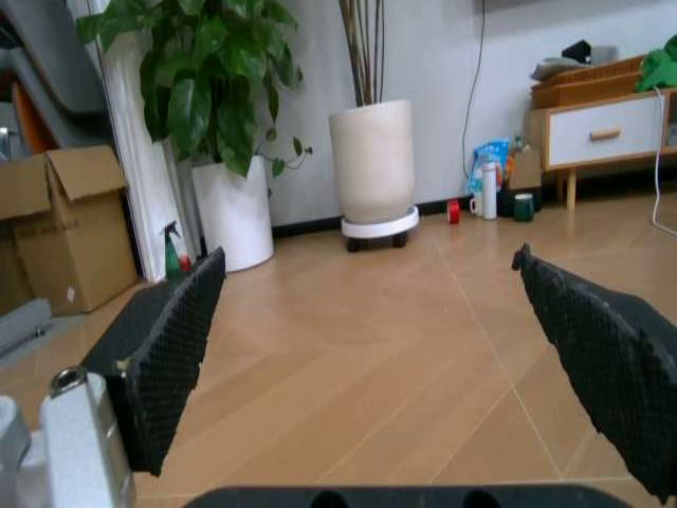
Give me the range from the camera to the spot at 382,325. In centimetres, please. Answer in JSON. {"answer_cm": 104.2}
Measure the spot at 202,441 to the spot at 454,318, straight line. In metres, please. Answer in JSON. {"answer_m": 0.707}
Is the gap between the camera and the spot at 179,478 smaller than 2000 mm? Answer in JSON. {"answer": true}
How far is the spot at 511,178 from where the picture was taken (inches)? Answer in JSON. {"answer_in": 68.3}
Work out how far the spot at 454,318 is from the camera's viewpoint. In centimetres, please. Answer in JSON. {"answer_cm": 100.2}
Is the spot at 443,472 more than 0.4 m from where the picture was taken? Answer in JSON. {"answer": true}
